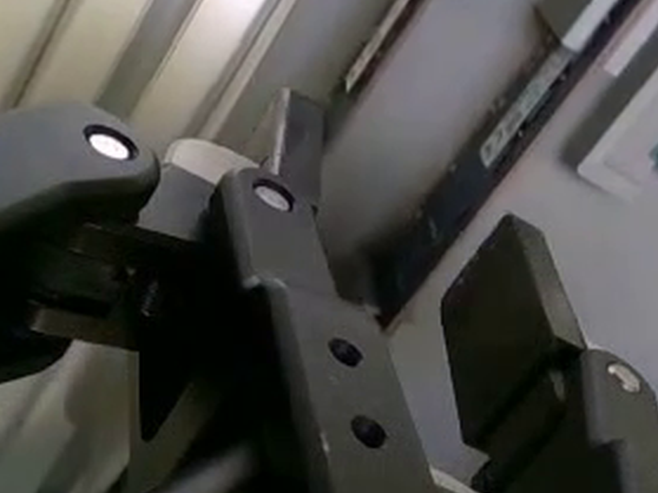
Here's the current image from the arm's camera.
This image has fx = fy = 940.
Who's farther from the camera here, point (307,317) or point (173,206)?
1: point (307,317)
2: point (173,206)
2
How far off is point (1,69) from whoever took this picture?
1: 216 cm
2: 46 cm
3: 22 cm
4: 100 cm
3
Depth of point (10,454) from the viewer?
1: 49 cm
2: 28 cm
2
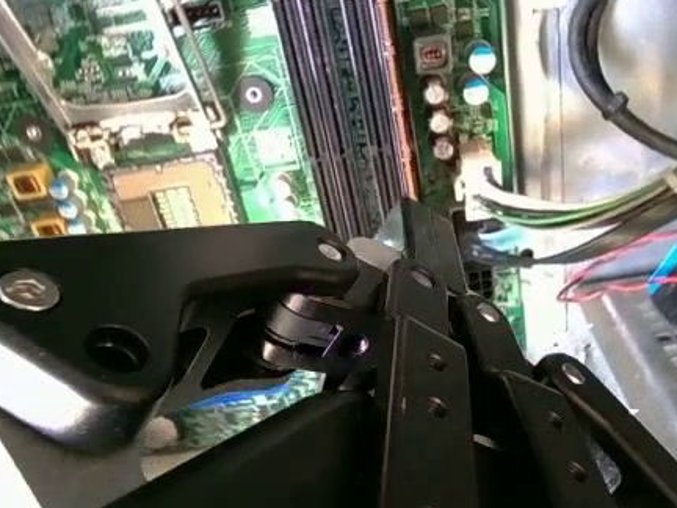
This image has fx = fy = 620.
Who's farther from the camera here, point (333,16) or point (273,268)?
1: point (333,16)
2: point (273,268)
1
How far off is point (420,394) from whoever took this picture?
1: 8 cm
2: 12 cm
1
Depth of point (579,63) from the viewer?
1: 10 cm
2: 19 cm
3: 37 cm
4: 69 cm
2
